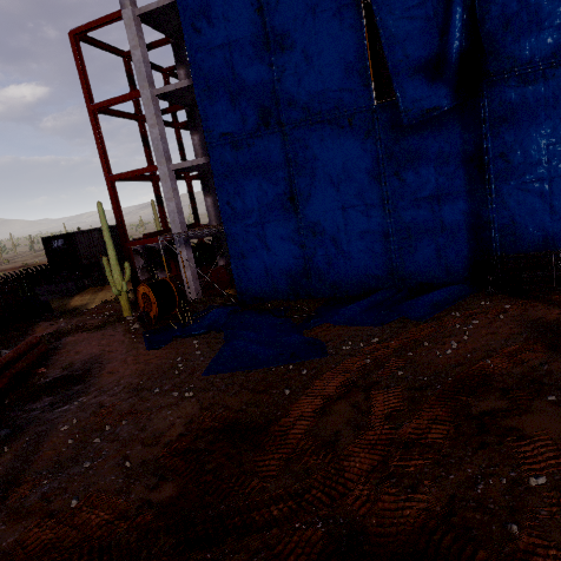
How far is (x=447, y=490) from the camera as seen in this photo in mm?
5933

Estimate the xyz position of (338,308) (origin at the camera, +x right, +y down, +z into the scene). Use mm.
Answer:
(2495, 1133, 15778)

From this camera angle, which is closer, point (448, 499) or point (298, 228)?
point (448, 499)

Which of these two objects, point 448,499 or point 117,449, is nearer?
point 448,499

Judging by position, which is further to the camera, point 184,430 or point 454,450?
point 184,430

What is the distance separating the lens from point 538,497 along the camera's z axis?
17.8 feet

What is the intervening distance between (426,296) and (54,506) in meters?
12.3

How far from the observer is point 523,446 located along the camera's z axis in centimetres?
641

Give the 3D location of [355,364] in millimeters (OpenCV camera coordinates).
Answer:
(2135, 2347, 10604)

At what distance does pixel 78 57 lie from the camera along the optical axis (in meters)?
21.4

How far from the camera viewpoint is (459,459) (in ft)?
21.2

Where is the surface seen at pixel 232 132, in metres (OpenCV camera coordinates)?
(-2.16, -6.88, 17.36)

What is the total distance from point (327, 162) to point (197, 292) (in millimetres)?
11206

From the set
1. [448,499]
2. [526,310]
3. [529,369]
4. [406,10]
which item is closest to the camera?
[448,499]

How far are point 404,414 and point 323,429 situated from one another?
1.77 metres

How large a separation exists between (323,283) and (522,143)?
9.87m

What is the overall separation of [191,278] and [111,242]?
15.1ft

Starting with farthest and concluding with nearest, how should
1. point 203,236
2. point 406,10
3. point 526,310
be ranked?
point 203,236
point 406,10
point 526,310

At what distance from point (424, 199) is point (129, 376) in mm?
12962

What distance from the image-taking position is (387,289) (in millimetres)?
15978

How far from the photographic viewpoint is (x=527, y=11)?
40.3 ft

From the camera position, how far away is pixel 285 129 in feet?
53.9

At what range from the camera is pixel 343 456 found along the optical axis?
7.19 meters
